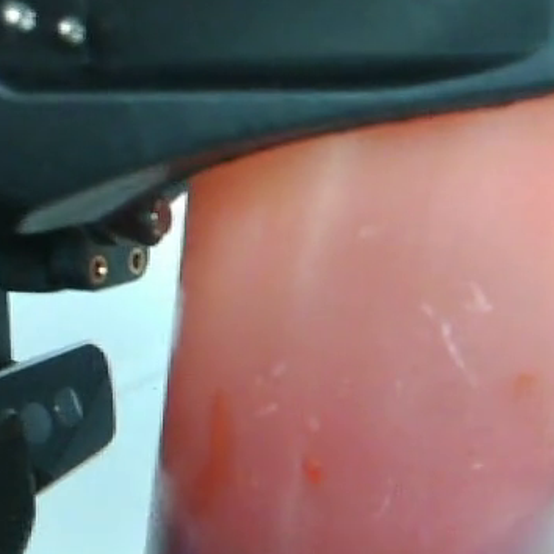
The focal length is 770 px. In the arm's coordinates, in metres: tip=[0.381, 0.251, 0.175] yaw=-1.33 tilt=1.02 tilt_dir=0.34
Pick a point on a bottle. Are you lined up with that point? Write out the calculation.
Bottle: at (395, 413)
Going straight down, the gripper lands at: (341, 504)
Gap right in the picture ≈ 0.010 m
Gap up in the picture ≈ -0.001 m
Picture right, in the arm's axes = (cos(yaw), sin(yaw)) = (cos(-1.33), sin(-1.33)) = (0.238, -0.971)
Picture up, in the arm's axes = (-sin(yaw), cos(yaw)) = (0.971, 0.238)
Move = gap right * picture right + gap up * picture up = 0.010 * (0.238, -0.971) + (-0.001) * (0.971, 0.238) = (0.001, -0.010) m
Goal = tip + move = (0.381, 0.251) + (0.001, -0.010) = (0.382, 0.241) m
Length of the move = sqrt(0.001^2 + (-0.010)^2) = 0.010 m
Lined up (within 0.02 m)? 0.010 < 0.02, so yes
